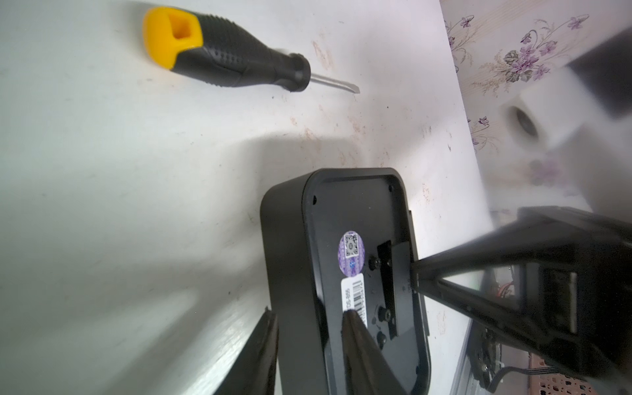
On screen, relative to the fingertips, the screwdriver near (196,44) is higher.
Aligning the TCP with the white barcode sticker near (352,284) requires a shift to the right.
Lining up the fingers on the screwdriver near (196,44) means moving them 5 centimeters to the left and 10 centimeters up.
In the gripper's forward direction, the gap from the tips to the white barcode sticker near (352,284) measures 2 centimeters.
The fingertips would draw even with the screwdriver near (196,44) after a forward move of 4 centimeters.
